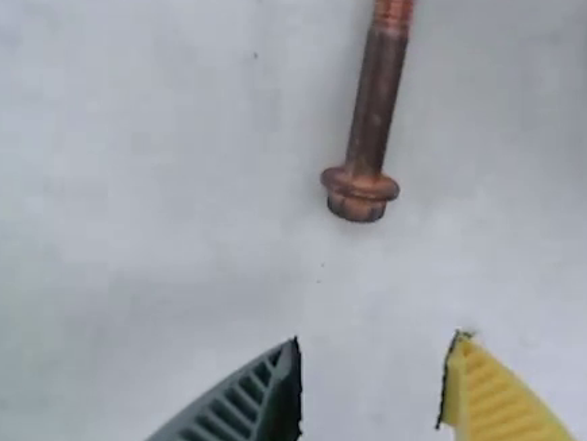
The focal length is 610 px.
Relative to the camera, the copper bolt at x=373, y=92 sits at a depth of 5.8 in.
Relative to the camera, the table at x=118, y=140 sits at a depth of 6.5 in.
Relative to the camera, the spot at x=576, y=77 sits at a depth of 6.2 in.
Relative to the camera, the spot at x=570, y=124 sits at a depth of 6.3 in.
